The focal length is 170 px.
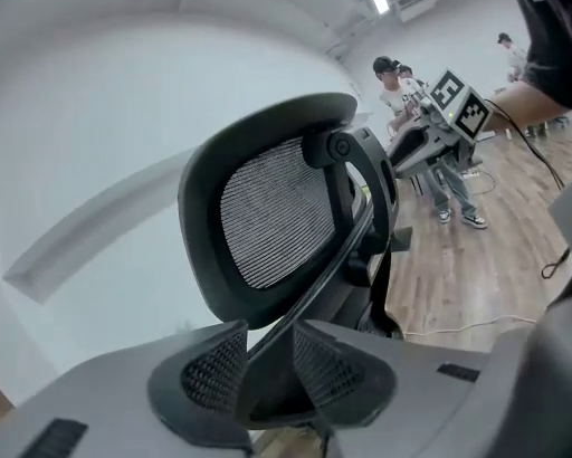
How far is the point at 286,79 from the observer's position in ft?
4.649

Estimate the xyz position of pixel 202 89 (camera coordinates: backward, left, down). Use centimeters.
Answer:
(-78.4, 48.2, -85.4)

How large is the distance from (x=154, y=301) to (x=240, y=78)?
156.3 cm

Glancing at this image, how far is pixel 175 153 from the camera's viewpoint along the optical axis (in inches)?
25.08

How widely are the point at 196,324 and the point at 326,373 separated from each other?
847 mm

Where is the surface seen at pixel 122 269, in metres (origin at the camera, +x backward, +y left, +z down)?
(-0.531, 0.710, 0.176)

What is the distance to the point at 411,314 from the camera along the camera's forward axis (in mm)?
957

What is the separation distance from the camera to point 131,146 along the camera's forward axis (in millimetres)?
507

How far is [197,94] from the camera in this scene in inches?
29.66

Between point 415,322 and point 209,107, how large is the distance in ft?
6.037

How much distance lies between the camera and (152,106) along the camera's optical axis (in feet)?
1.900

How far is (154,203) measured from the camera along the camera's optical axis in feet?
2.226

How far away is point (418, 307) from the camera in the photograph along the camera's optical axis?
96.3 centimetres

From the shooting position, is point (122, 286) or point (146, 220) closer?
point (122, 286)

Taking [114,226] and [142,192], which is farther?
[142,192]

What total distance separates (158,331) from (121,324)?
0.171 m

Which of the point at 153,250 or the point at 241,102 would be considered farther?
the point at 241,102
